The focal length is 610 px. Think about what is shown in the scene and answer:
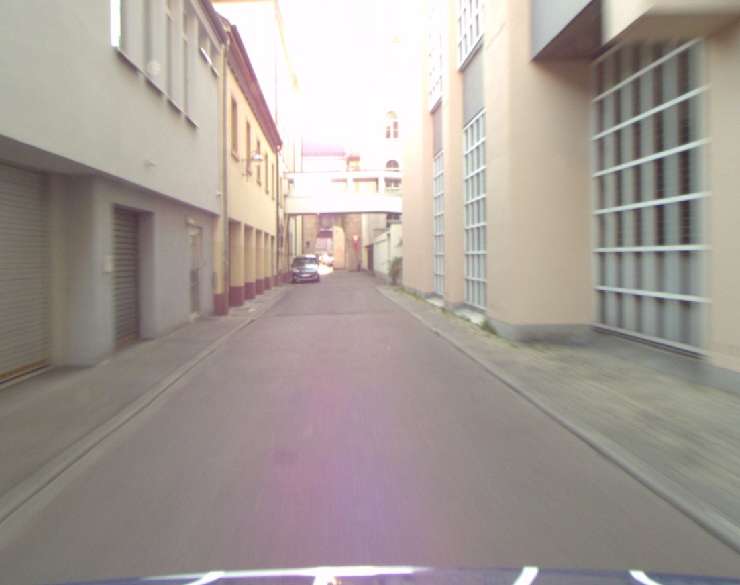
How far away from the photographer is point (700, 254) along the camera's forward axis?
23.8 feet

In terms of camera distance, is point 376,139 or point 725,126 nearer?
point 725,126

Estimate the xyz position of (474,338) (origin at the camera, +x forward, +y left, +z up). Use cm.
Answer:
(1177, -192, -85)

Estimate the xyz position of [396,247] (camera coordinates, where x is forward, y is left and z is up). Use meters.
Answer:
(30.65, -1.19, 2.27)

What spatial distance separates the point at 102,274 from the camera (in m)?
8.35

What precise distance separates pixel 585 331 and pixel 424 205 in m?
10.1

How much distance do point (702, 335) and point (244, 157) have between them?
54.4 feet

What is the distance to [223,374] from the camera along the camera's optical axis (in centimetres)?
872

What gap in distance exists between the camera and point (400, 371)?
8.80 m

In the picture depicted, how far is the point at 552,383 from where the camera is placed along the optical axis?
779 centimetres

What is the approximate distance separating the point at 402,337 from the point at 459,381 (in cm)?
447

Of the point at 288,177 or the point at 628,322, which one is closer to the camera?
the point at 628,322

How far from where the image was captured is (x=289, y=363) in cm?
935

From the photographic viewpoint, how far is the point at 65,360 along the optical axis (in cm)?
806

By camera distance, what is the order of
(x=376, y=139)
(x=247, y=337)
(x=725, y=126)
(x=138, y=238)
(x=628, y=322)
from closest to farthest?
(x=725, y=126) < (x=628, y=322) < (x=138, y=238) < (x=247, y=337) < (x=376, y=139)

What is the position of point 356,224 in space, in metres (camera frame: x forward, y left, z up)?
(60.92, 1.55, 6.85)

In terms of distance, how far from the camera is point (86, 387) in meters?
7.52

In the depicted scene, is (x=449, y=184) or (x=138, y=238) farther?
(x=449, y=184)

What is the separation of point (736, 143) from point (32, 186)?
8111 mm

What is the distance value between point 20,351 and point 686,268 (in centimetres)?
845

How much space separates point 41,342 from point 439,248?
42.8 ft

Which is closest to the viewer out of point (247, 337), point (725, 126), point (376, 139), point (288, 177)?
point (725, 126)

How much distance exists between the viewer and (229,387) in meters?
7.75
